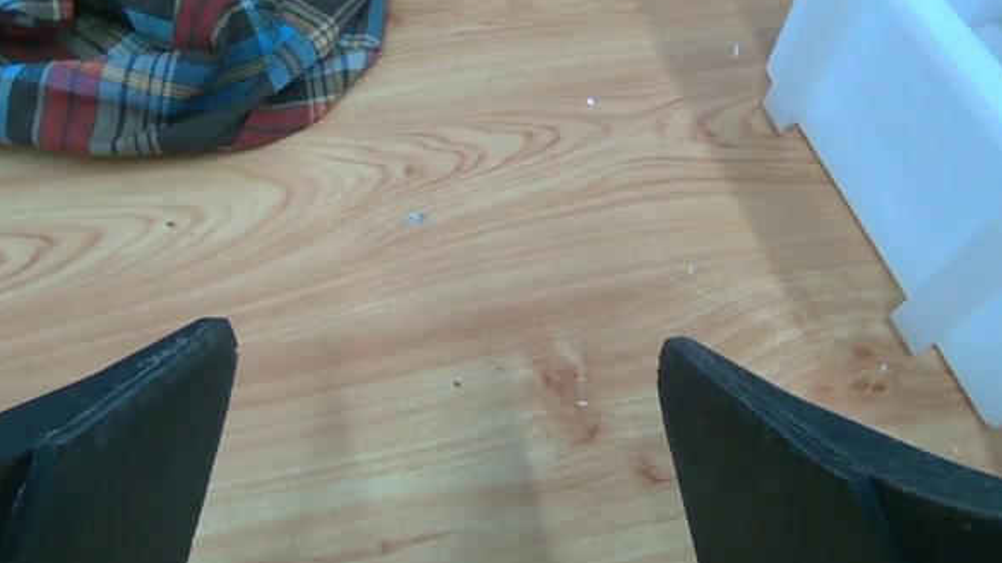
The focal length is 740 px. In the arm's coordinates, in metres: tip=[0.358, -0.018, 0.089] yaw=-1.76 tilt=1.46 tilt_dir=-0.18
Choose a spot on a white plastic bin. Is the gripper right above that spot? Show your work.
White plastic bin: at (968, 59)
Spot straight below the gripper: (467, 464)
Gap right in the picture ≈ 0.127 m
Gap up in the picture ≈ 0.073 m
Picture right, in the arm's axes = (cos(yaw), sin(yaw)) = (cos(-1.76), sin(-1.76)) = (-0.188, -0.982)
Picture up, in the arm's axes = (-sin(yaw), cos(yaw)) = (0.982, -0.188)
Move = gap right * picture right + gap up * picture up = 0.127 * (-0.188, -0.982) + 0.073 * (0.982, -0.188) = (0.048, -0.138) m
Target = tip + move = (0.358, -0.018) + (0.048, -0.138) = (0.406, -0.156) m
Length of the move = sqrt(0.048^2 + (-0.138)^2) = 0.146 m
Lined up (within 0.02 m)? 0.146 >= 0.02, so no
